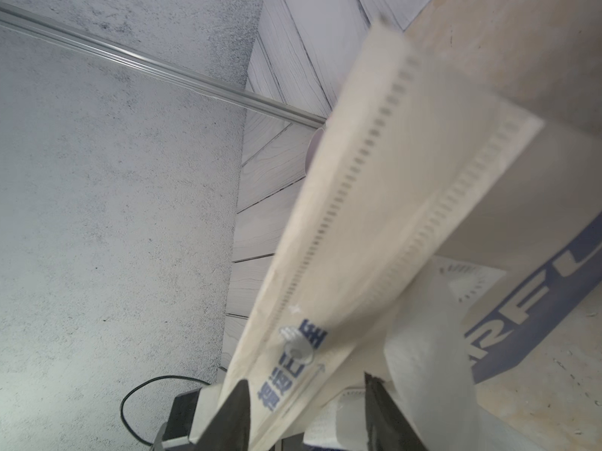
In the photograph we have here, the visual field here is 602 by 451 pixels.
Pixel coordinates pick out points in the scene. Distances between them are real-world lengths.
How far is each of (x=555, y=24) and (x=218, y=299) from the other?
698mm

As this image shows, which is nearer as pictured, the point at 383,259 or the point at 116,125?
the point at 383,259

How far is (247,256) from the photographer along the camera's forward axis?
0.675 m

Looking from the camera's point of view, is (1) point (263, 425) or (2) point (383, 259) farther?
(1) point (263, 425)

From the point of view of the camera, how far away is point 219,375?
2.031 feet

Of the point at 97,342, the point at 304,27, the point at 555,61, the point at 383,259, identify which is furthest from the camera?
the point at 97,342

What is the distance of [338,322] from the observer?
3.33 inches

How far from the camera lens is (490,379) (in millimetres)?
237

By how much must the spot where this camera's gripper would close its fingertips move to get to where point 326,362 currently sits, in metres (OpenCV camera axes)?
(0.006, -0.006, 0.003)

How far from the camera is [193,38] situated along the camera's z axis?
57.0 centimetres

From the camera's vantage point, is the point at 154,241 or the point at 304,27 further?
the point at 154,241

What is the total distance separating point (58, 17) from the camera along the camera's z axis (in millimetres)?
563

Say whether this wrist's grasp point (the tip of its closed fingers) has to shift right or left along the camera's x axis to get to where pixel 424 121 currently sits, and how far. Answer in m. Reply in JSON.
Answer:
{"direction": "right", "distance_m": 0.019}

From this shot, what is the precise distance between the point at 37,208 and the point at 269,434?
2.252ft

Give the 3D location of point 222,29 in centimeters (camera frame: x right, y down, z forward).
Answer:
(-15.9, -37.1, 54.1)

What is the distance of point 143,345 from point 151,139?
45.3 centimetres

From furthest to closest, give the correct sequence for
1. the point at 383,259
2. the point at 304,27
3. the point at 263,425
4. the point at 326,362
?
the point at 304,27 > the point at 263,425 > the point at 326,362 > the point at 383,259

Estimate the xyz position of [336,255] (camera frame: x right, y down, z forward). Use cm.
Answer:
(1.0, 0.8, 7.1)

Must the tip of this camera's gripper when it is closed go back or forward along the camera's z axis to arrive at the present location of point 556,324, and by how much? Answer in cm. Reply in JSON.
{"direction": "forward", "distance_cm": 10.6}

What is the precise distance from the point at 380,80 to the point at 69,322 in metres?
0.731

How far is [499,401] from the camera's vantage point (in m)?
0.227

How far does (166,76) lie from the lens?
64.1cm

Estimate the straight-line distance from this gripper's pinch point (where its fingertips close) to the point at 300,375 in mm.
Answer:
7

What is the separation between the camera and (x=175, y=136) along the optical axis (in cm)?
65.5

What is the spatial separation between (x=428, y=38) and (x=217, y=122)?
511 mm

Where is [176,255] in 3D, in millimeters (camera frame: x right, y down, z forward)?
(-301, 70, 622)

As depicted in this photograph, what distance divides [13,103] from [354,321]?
81.3 centimetres
